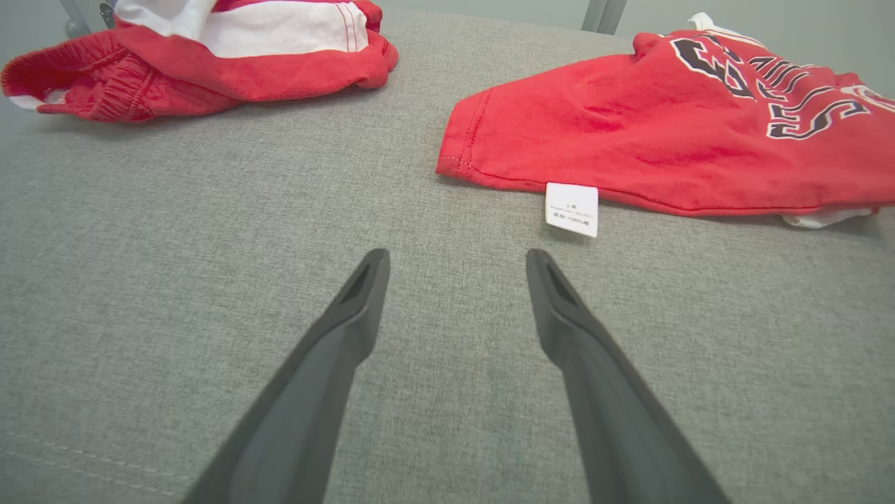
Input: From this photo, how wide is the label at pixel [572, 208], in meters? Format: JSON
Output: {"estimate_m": 0.027}
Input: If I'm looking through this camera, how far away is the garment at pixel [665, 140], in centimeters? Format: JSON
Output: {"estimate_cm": 20.2}
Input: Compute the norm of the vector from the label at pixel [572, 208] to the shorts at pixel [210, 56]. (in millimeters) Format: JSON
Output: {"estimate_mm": 222}
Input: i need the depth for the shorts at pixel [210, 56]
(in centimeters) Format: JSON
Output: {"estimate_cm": 19.2}
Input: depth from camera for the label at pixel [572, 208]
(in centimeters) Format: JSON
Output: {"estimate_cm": 17.1}
